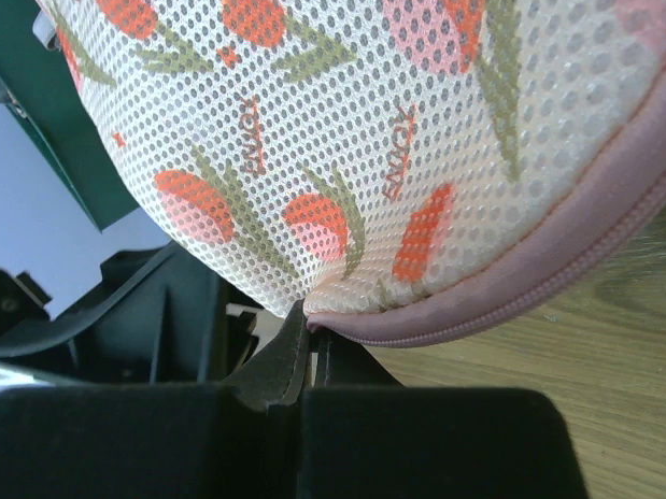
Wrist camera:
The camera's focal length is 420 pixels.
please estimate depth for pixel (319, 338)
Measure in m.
0.106 m
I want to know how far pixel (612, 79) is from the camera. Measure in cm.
6.9 cm
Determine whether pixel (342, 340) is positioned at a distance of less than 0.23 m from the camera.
yes
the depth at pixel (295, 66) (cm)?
12.9 cm
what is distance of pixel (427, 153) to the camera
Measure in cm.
11.0 cm
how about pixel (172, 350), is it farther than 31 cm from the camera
no
